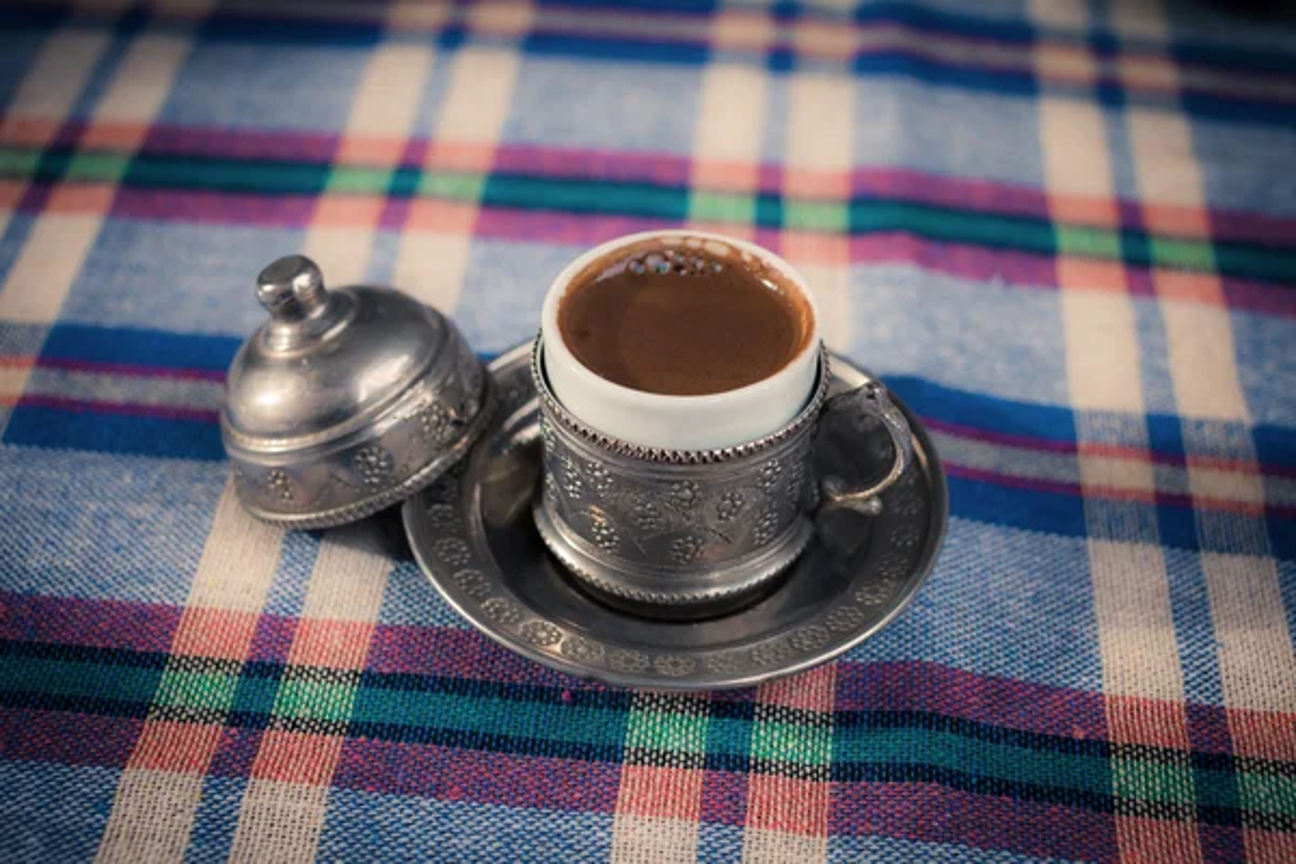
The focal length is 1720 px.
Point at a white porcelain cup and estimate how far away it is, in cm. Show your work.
Pixel: (679, 409)
Opposite edges: (545, 353), (815, 376)
Apparent span = √((815 − 545)² + (376 − 353)²) = 271 px
Actual span ≈ 5.5 cm
Distance from the camera = focal length × actual span ÷ apparent span = 1720 × 5.5 ÷ 271 = 34.9 cm
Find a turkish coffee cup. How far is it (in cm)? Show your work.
Pixel: (687, 420)
Opposite edges: (679, 230), (700, 614)
Apparent span = √((700 − 679)² + (614 − 230)²) = 385 px
Actual span ≈ 8.1 cm
Distance from the camera = focal length × actual span ÷ apparent span = 1720 × 8.1 ÷ 385 = 36.2 cm
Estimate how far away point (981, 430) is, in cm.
44.7
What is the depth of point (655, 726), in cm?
37.1
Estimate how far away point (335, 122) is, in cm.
55.1
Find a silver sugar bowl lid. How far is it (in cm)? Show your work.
Pixel: (346, 400)
Opposite edges: (230, 461), (461, 338)
Apparent span = √((461 − 230)² + (461 − 338)²) = 262 px
Actual span ≈ 5.8 cm
Distance from the camera = focal length × actual span ÷ apparent span = 1720 × 5.8 ÷ 262 = 38.1 cm
